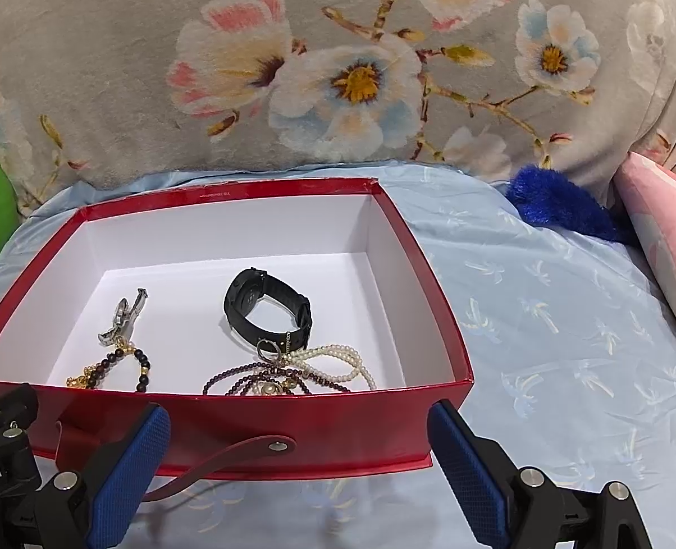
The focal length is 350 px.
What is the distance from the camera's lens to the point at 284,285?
0.302m

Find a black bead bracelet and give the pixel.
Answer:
(127, 366)

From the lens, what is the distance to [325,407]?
0.146 meters

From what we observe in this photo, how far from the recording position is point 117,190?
48.3 cm

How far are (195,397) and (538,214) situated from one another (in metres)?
0.500

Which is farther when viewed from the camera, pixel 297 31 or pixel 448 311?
pixel 297 31

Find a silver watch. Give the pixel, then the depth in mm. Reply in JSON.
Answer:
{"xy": [124, 316], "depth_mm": 288}

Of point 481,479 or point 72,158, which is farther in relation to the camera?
point 72,158

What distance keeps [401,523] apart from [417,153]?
0.509 m

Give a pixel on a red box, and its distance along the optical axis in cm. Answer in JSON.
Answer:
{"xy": [242, 420], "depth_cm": 14.6}

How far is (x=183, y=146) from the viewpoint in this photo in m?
0.474

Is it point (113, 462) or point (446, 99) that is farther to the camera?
point (446, 99)

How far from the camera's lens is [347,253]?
0.389m

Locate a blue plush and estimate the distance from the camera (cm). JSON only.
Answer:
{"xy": [557, 206], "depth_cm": 43.4}

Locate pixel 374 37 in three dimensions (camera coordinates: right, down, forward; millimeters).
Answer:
(56, -313, 378)

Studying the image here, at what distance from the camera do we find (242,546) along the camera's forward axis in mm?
150

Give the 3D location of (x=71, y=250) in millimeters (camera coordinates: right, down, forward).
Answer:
(-277, -34, 287)

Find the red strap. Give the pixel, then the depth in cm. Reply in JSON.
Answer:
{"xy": [231, 456], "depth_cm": 15.3}

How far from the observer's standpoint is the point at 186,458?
0.560 ft

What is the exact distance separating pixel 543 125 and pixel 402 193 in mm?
288

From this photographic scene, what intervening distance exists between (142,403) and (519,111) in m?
0.587

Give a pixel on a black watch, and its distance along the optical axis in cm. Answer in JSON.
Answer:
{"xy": [268, 310], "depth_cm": 31.1}

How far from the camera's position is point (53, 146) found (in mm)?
400
